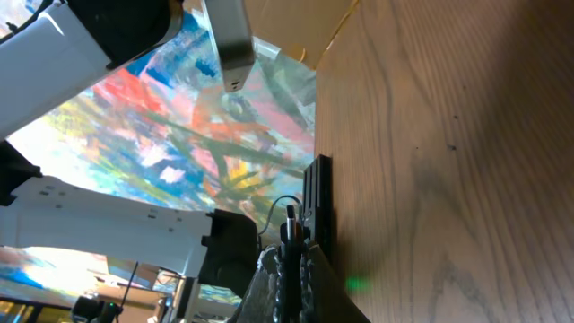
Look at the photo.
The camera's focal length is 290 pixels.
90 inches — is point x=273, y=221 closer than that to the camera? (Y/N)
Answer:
Y
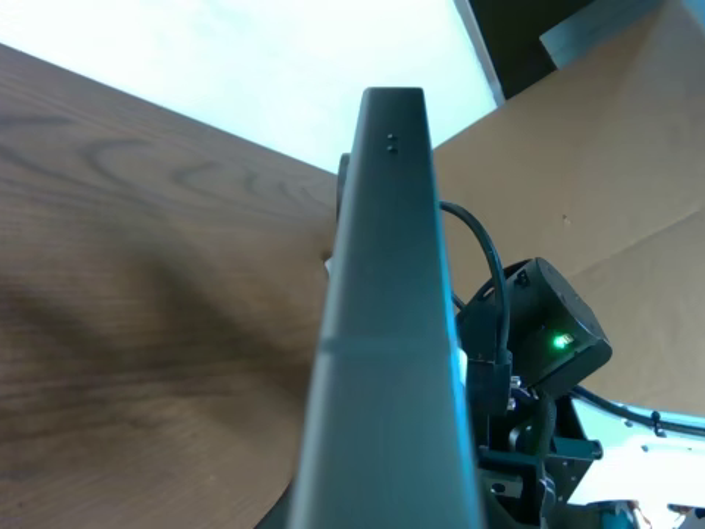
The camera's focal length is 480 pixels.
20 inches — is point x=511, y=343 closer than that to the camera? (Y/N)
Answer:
Y
